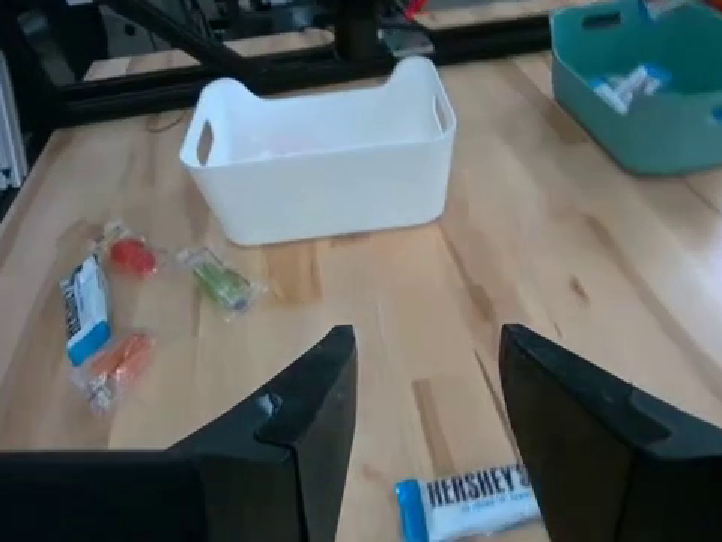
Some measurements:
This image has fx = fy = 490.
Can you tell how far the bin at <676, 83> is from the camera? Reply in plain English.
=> The z-distance from the camera to the bin at <676, 83> is 47.2 centimeters.
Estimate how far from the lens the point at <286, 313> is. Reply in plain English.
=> Along the camera's viewing axis, the point at <286, 313> is 34.0 centimeters out.
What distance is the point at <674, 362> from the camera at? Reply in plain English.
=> The z-distance from the camera to the point at <674, 362> is 27.7 centimeters.
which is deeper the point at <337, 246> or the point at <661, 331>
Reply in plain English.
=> Seen from the camera, of the point at <337, 246> and the point at <661, 331> the further one is the point at <337, 246>.
